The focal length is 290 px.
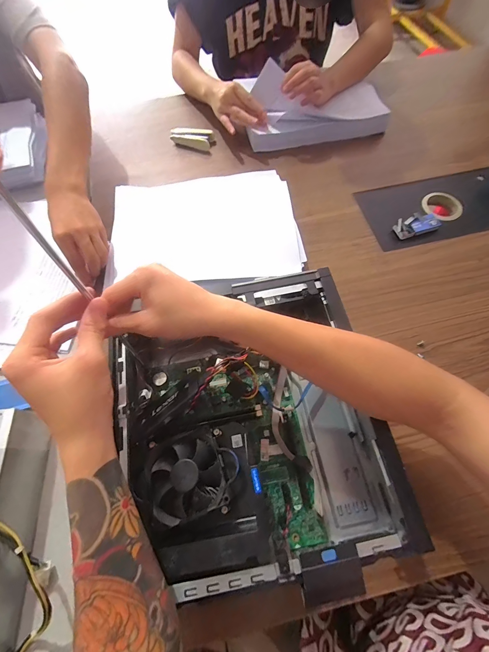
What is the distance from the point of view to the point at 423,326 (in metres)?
0.450

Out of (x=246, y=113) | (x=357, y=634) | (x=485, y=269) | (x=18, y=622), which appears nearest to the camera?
(x=18, y=622)

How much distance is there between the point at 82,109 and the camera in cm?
52.0

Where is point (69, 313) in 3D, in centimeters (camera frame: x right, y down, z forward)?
(-15.2, -1.1, 25.2)

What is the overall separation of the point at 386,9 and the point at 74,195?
84.1 cm

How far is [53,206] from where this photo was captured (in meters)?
0.453

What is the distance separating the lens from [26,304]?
467mm

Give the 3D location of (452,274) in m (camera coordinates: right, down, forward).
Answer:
(0.353, -0.088, 0.495)

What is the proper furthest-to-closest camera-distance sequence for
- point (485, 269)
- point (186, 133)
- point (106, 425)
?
point (186, 133)
point (485, 269)
point (106, 425)

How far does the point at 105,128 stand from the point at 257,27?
46.4 cm

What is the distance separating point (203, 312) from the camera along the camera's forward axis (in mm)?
267

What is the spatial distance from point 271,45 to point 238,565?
1.065m

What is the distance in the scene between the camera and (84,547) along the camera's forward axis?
0.210 m

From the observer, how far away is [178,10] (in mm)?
719

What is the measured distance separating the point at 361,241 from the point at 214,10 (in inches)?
28.61

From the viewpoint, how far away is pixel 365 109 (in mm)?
626

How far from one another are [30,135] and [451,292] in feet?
2.830

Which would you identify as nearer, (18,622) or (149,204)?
(18,622)

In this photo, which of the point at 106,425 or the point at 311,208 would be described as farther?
the point at 311,208

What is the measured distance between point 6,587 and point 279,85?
87.7cm

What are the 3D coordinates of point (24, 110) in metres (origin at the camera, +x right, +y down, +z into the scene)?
(-0.497, -0.485, 0.657)

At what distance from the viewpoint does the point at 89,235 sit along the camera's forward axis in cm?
44.6

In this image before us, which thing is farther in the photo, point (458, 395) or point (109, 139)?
point (109, 139)
